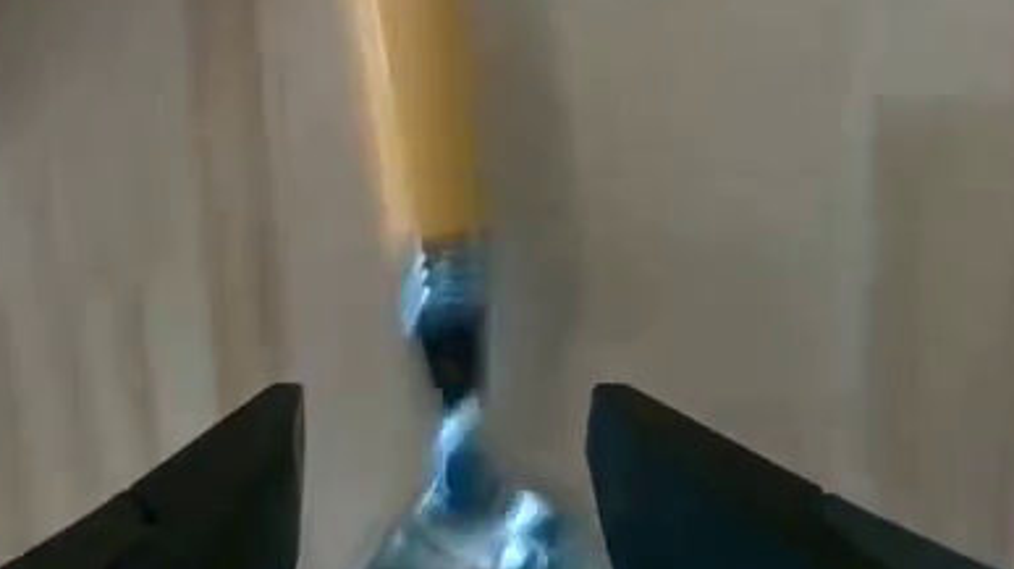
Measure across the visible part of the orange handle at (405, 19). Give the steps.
True size ~ 1.5 cm
Edge pixels: (353, 23), (466, 16)
Apparent size = sqrt((466 - 353)**2 + (23 - 16)**2) = 113 px
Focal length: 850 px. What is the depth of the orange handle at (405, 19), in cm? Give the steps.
Depth = focal length * true size / apparent size = 850 * 1.5 / 113 = 11.3 cm
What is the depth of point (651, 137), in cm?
12.2
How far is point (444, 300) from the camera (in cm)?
11.7
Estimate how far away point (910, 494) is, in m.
0.126
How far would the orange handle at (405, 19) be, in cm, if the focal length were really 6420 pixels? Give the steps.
Depth = focal length * true size / apparent size = 6420 * 1.5 / 113 = 85.2 cm
